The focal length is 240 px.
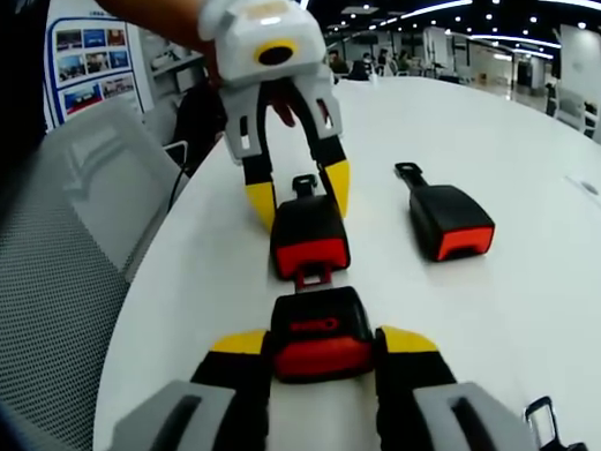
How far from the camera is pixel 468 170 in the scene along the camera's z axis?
0.244 metres

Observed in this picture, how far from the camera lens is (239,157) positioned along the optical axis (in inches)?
7.27

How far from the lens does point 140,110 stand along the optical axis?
66.01 inches

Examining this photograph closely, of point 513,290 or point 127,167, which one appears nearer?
point 513,290

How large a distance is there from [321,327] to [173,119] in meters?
2.733

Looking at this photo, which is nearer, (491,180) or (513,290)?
(513,290)

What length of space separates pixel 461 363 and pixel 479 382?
1.6 centimetres

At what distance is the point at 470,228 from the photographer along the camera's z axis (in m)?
0.131

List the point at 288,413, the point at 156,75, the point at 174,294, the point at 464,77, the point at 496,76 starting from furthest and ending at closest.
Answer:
the point at 464,77 > the point at 496,76 > the point at 156,75 > the point at 174,294 > the point at 288,413

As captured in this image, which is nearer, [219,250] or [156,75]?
[219,250]

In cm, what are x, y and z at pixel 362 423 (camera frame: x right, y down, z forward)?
(2.7, 9.4, 8.4)

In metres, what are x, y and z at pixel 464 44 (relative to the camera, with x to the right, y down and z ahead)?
(4.050, -4.625, 3.773)

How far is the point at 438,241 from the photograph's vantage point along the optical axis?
0.458ft

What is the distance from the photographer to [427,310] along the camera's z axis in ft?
0.412

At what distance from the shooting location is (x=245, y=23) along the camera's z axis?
0.104 meters

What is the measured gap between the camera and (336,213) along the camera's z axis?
174mm

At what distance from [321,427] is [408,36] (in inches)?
290.83

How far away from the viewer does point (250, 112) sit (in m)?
0.173

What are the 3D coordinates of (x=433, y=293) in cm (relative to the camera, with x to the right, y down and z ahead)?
(8.3, 4.4, 13.3)

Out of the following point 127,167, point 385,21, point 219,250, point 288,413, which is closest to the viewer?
point 288,413

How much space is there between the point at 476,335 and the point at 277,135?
45.0 cm

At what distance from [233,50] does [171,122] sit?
101.68 inches

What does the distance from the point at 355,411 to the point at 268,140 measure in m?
0.442
